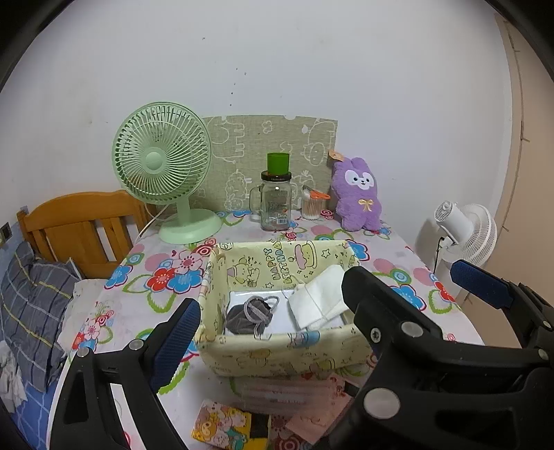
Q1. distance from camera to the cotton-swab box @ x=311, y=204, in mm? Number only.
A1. 568

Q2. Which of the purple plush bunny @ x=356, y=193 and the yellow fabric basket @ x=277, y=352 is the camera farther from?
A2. purple plush bunny

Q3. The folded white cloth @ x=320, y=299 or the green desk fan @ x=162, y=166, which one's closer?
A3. folded white cloth

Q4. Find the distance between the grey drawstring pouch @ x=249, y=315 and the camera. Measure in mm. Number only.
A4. 255

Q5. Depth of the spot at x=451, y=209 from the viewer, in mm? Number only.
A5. 540

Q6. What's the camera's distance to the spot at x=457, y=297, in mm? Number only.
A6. 1025

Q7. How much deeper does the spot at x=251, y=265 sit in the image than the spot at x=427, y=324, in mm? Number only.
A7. 251

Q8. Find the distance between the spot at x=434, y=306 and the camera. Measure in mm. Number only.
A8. 307

